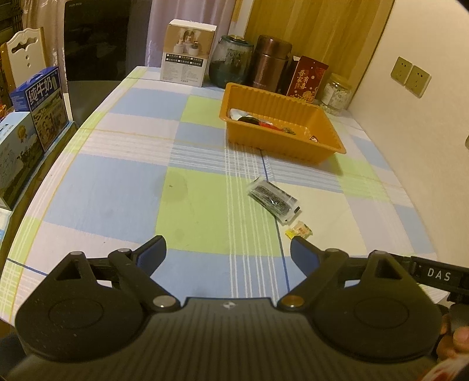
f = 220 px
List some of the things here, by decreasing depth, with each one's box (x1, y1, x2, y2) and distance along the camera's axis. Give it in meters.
- glass jar with lid: [320, 74, 352, 115], 0.654 m
- red box: [286, 56, 329, 103], 0.616 m
- brown metal canister: [247, 35, 293, 92], 0.577 m
- glass jar with lid: [209, 35, 254, 89], 0.570 m
- white cardboard box: [160, 19, 217, 87], 0.509 m
- orange plastic basket: [220, 83, 346, 164], 0.498 m
- clear plastic snack packet: [247, 178, 300, 224], 0.329 m
- clear plastic snack packet: [285, 221, 312, 239], 0.315 m

